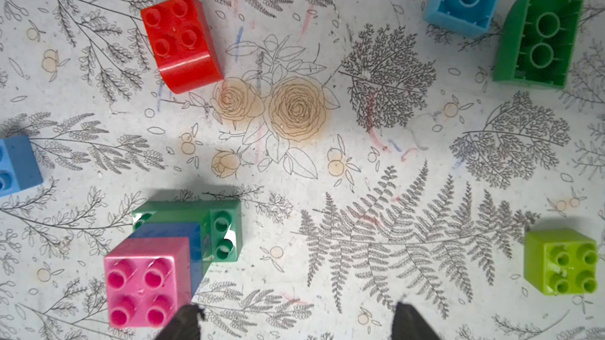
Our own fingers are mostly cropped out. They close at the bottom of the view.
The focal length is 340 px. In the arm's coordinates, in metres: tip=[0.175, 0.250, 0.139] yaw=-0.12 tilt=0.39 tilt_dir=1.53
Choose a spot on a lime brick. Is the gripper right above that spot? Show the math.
Lime brick: at (559, 251)
Going straight down, the gripper lands at: (303, 198)
Error right in the image ≈ 0.154 m
Error up in the image ≈ -0.023 m
Image right, in the arm's axes = (cos(yaw), sin(yaw)) = (cos(-0.12), sin(-0.12)) = (0.993, -0.120)
Image up, in the arm's axes = (-sin(yaw), cos(yaw)) = (0.120, 0.993)
Move = error right · image right + error up · image up = 0.154 · (0.993, -0.120) + (-0.023) · (0.120, 0.993) = (0.150, -0.041) m
Goal = tip + move = (0.175, 0.250) + (0.150, -0.041) = (0.325, 0.209) m
Distance to move = √(0.150² + (-0.041)²) = 0.156 m
Lined up (within 0.02 m)? 0.156 ≥ 0.02, so no
